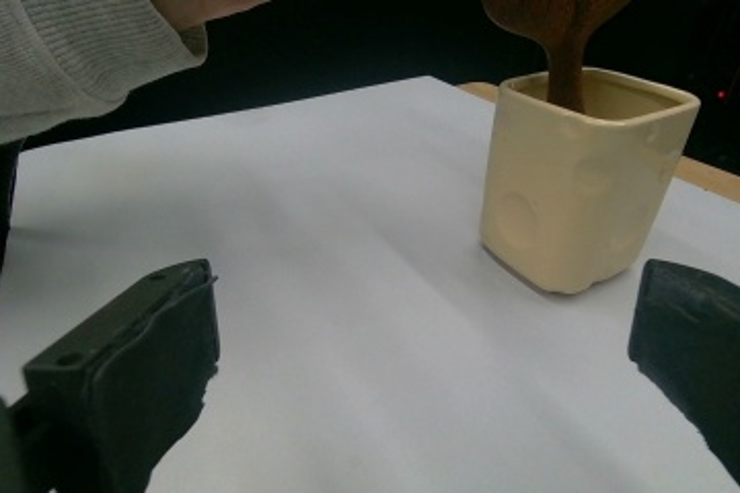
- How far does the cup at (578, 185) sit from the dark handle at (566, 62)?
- About 6.9 centimetres
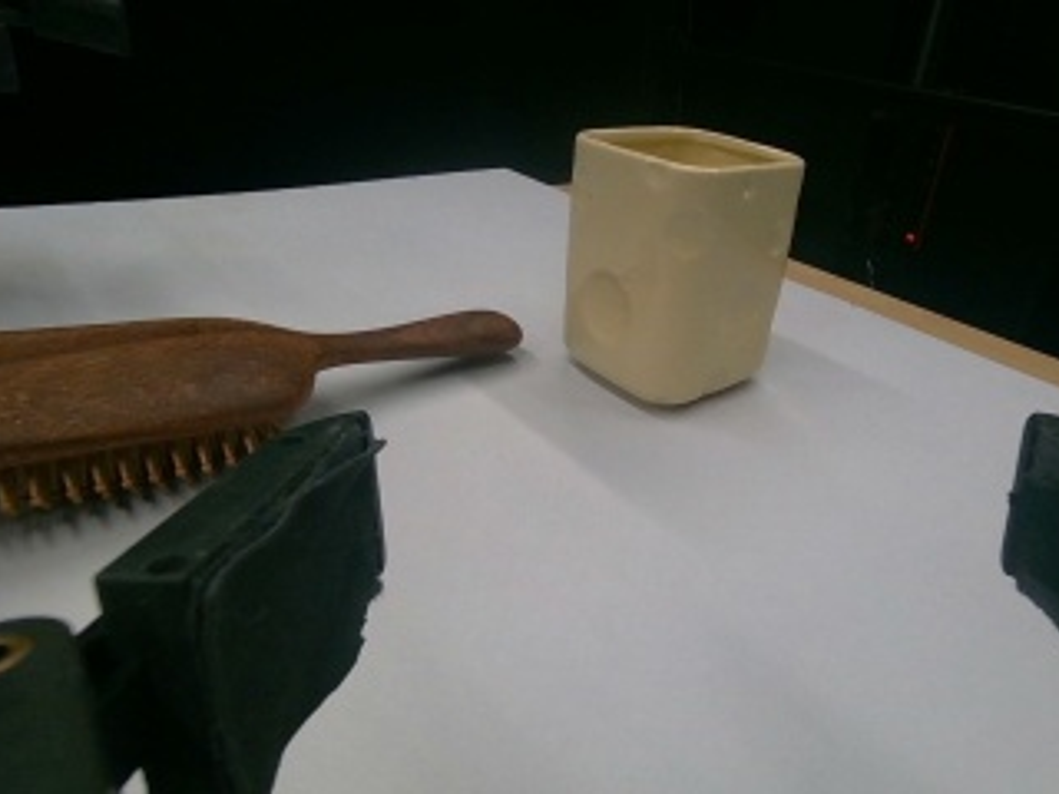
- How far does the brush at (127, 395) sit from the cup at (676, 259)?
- About 19.6 centimetres
